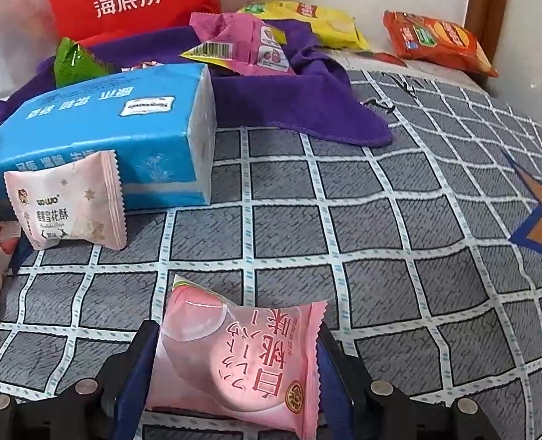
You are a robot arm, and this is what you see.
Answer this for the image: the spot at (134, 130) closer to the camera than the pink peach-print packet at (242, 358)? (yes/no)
No.

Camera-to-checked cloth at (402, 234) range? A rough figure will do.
Around 159 mm.

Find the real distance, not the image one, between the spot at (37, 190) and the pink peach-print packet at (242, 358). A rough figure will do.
Around 132 mm.

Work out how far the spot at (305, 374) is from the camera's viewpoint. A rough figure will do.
Around 94 mm.

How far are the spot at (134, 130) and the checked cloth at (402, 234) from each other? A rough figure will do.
Around 146 mm.

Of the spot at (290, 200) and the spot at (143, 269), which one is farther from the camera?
The spot at (290, 200).

